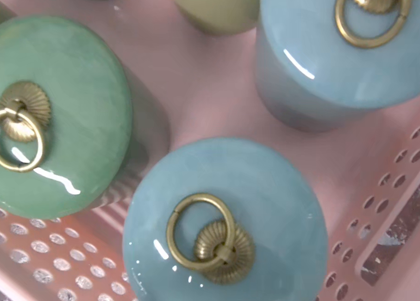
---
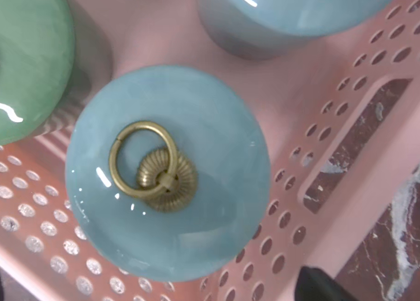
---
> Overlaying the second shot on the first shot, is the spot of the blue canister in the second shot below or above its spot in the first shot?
Above.
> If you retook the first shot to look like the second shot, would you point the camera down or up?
Down.
